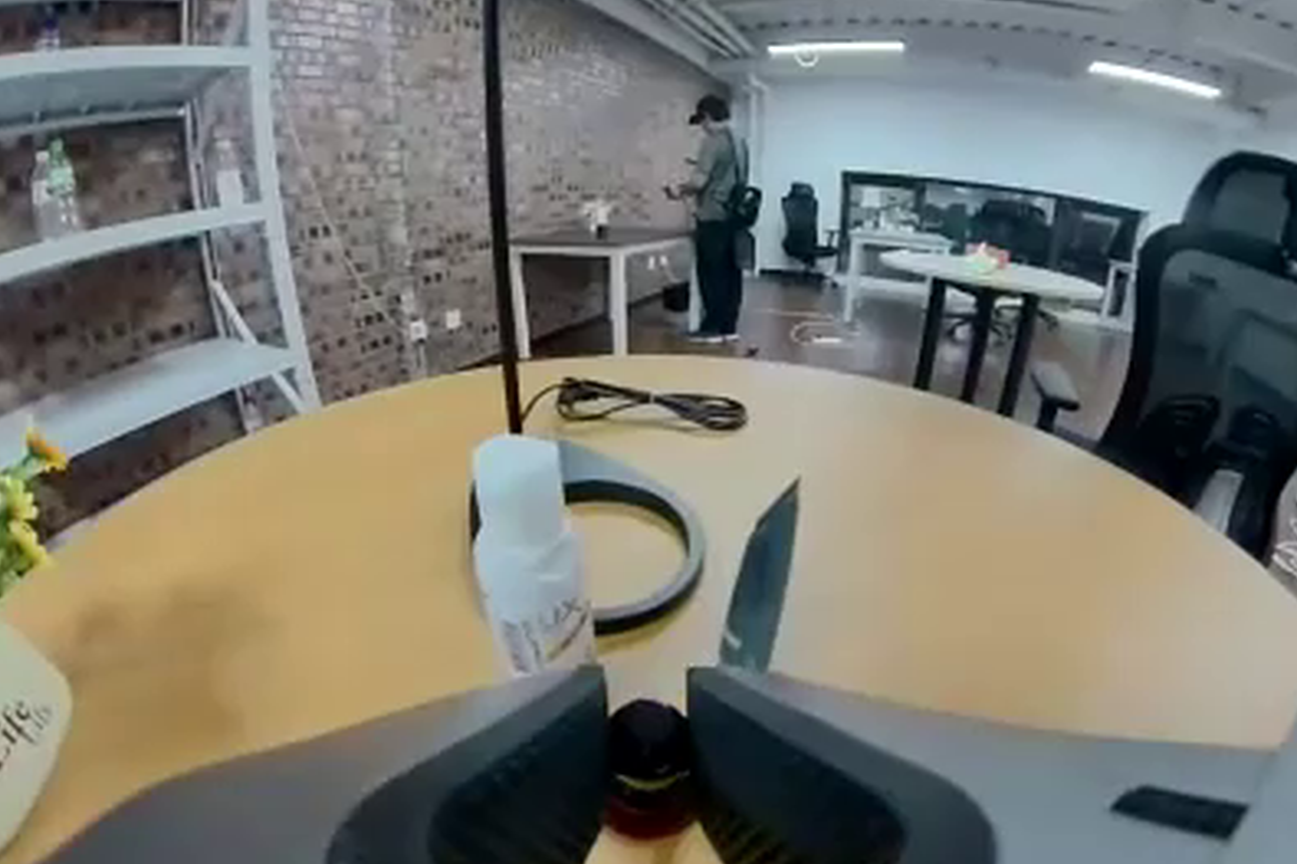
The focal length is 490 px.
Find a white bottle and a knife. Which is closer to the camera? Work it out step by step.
White bottle: pixel (527, 553), depth ~ 15.4 cm
Knife: pixel (766, 563), depth ~ 18.3 cm
Comparison: 15.4 < 18.3
Closer: white bottle
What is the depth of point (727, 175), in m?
3.02
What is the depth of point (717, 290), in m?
3.32
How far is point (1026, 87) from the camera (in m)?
3.61
